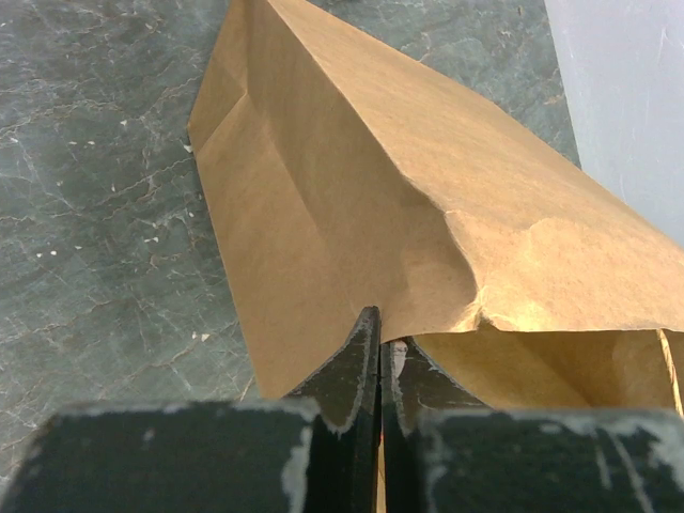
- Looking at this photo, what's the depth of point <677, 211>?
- The depth at point <677, 211> is 25.2 inches.
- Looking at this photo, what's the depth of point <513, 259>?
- The depth at point <513, 259> is 4.9 inches.
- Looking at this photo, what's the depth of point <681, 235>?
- The depth at point <681, 235> is 25.3 inches.
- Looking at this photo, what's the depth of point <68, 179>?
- The depth at point <68, 179> is 12.5 inches.
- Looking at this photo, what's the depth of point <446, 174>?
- The depth at point <446, 174> is 5.9 inches.
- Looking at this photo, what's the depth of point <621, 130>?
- The depth at point <621, 130> is 26.6 inches.
